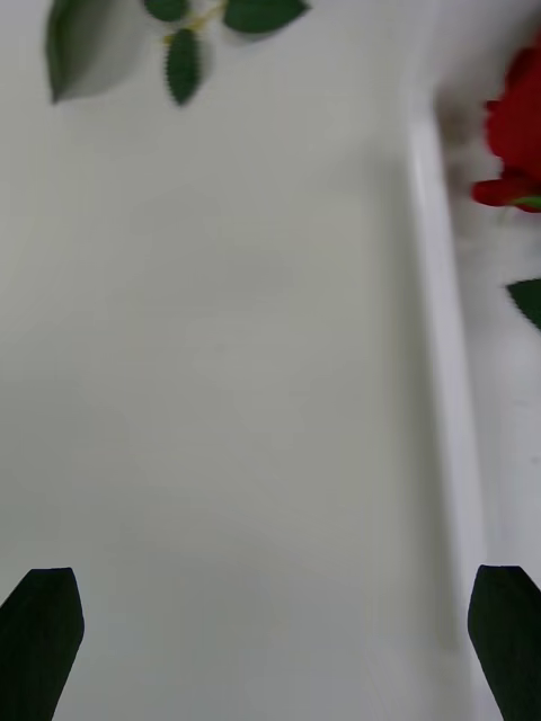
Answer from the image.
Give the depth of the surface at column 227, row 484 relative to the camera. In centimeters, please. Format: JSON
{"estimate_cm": 29.7}

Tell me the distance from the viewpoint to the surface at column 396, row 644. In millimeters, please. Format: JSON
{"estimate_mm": 256}

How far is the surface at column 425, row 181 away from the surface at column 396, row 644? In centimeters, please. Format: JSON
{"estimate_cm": 25.6}

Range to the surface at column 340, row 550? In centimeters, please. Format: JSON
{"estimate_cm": 26.7}

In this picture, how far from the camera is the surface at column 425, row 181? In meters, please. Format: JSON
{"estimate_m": 0.213}

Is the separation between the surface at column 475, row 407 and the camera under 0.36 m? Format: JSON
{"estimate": true}

